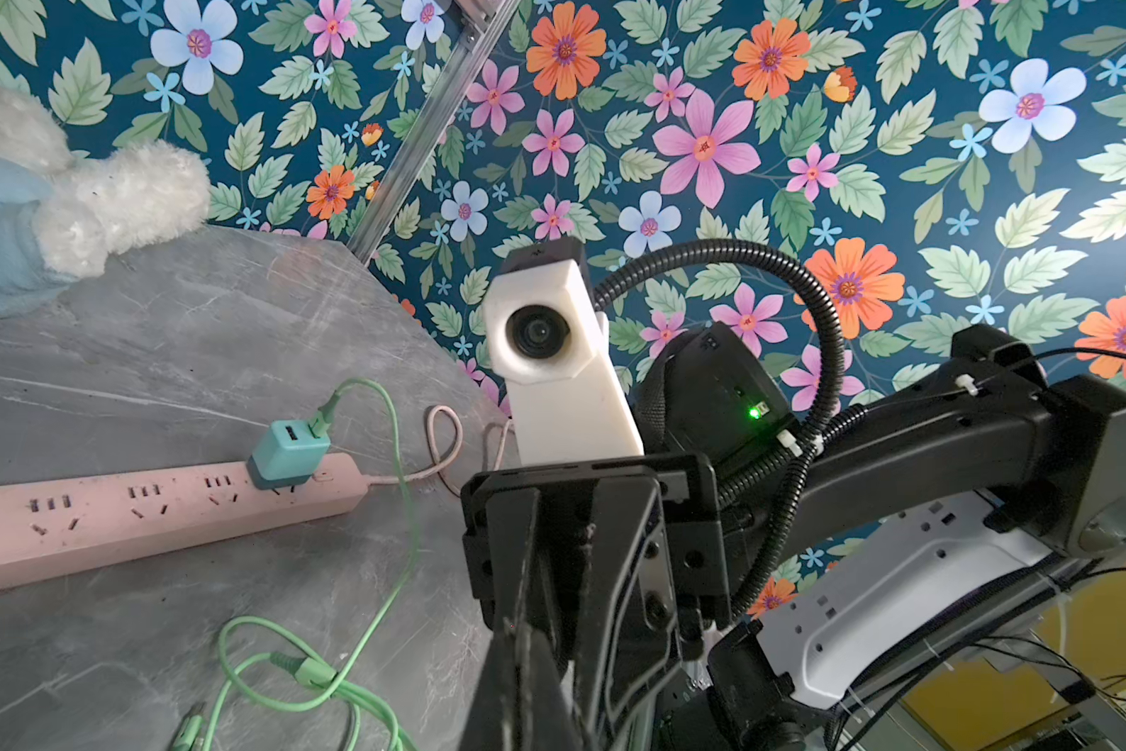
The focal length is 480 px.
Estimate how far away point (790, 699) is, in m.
0.37
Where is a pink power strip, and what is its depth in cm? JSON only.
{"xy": [155, 510], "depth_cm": 28.8}
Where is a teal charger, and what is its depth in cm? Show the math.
Position in the image: (288, 453)
Edge pixels: (260, 438), (311, 476)
Apparent span = sqrt((311 - 260)^2 + (476 - 438)^2) = 64 px
Physical span ≈ 4.5 cm
Distance from the camera = focal length * physical span / apparent span = 480 * 4.5 / 64 = 33.8 cm
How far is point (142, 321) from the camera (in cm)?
42.0
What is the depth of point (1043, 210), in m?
0.54
